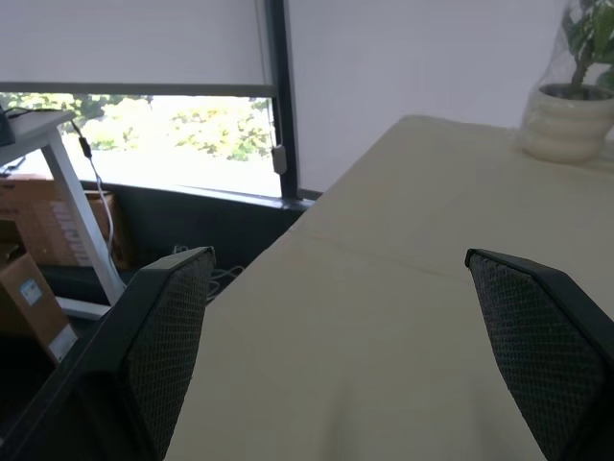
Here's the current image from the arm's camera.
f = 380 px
Given 5 cm, is the surface at <532, 351> nearer the camera than that? (yes/no)
No.
Which is at less depth: the surface at <469, 263> or the surface at <254, 288>?
The surface at <469, 263>, it seems.
Of the surface at <578, 431> and the surface at <526, 262>, is the latter farther from the camera? (yes/no)
Yes.
Depth estimate for the surface at <579, 157>, please.
Depth: 46.7 cm.
In this picture, how far from the camera is the surface at <389, 277>?
It's 30.4 cm away.
Checking: how far is the surface at <526, 262> from the surface at <578, 431>?
About 3.5 cm, straight-line.
